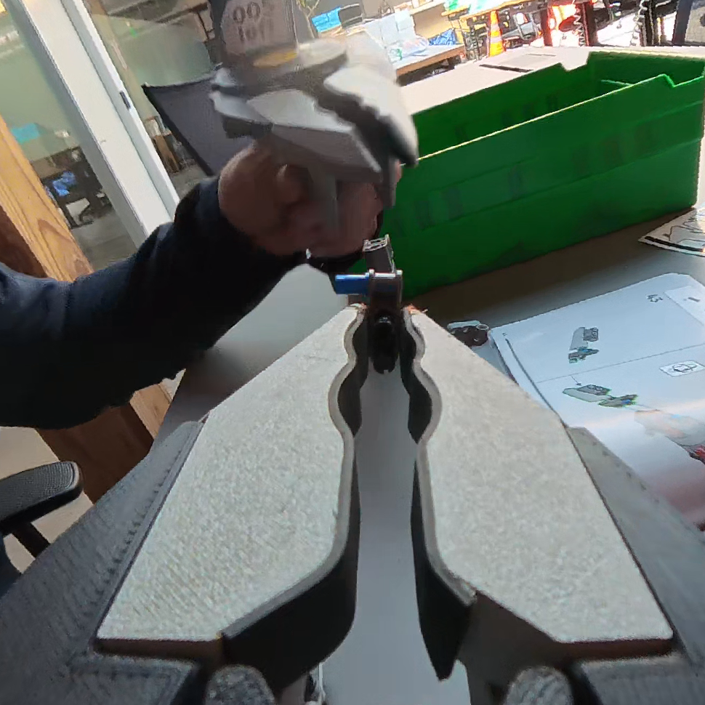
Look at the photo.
Looking through the camera, the spot at (x=331, y=371) is about 10.9 centimetres away.
Looking through the camera, the spot at (x=648, y=41) is about 337.6 centimetres away.
Looking through the camera, the spot at (x=350, y=477) is about 8.5 centimetres away.
